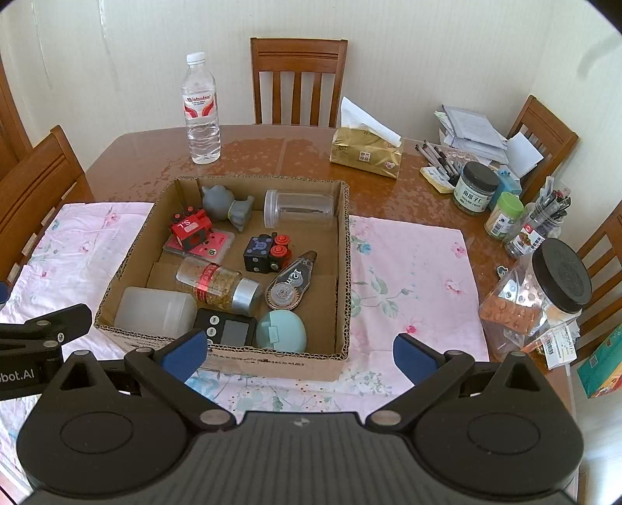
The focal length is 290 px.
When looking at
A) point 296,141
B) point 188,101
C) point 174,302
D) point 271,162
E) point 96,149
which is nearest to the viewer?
point 174,302

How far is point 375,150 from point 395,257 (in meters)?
0.212

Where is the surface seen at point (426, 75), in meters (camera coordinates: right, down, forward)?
(0.546, -0.837, 0.978)

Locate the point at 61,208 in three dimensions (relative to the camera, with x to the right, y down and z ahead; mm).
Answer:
(-513, -125, 451)

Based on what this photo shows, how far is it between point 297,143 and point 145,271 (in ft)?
1.337

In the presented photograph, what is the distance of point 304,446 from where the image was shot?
48 mm

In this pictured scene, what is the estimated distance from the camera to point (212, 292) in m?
0.289

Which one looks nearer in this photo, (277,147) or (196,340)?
(196,340)

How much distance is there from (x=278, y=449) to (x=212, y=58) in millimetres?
1372

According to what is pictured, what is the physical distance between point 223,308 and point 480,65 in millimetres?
1416

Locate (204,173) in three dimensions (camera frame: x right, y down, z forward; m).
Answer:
(-0.184, -0.176, 0.506)

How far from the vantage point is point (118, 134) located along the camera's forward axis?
125.2cm

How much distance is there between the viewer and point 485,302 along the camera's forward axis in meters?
0.337

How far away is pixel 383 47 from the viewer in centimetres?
90.7

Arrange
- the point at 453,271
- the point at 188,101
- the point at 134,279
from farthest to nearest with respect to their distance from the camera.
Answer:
the point at 188,101
the point at 453,271
the point at 134,279

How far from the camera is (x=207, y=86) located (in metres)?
0.407

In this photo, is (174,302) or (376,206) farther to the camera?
(376,206)

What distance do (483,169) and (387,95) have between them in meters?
0.886

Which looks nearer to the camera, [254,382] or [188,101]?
[254,382]

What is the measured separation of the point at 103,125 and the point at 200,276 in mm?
1563

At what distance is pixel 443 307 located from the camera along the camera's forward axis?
1.139 ft

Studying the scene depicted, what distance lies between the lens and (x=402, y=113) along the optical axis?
1152mm

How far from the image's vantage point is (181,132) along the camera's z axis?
61.2cm
